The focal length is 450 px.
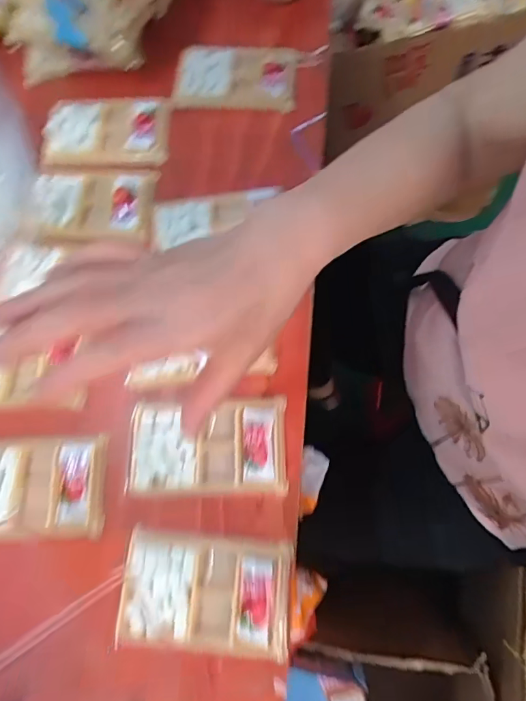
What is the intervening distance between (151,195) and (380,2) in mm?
480

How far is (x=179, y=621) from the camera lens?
380mm

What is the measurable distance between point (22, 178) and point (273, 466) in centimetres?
40.9

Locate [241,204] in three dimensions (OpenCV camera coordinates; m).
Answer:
(-0.021, -0.150, 0.443)

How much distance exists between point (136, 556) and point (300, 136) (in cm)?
43.6

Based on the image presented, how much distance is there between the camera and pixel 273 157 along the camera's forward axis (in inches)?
19.08

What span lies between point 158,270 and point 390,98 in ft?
2.20

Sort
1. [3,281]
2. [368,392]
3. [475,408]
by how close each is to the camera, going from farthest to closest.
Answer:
[368,392] > [3,281] > [475,408]

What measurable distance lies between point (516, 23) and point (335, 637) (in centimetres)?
97.3

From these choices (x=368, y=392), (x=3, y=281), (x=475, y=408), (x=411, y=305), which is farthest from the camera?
(x=368, y=392)

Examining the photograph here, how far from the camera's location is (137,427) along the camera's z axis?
0.41 meters

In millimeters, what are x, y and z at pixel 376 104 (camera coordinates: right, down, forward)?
(198, -428, 721)

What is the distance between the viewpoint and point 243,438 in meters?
0.40

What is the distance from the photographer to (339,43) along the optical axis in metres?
0.59

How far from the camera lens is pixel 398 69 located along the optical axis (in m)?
0.65

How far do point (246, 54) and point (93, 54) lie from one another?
6.77 inches

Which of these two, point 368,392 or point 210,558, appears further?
point 368,392

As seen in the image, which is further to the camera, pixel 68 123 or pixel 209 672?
pixel 68 123

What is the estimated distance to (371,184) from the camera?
29.3cm

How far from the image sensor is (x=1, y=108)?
495 millimetres

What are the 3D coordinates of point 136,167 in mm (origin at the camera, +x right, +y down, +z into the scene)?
(-138, -203, 483)

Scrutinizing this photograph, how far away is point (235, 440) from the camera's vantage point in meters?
0.40

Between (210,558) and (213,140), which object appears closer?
(210,558)
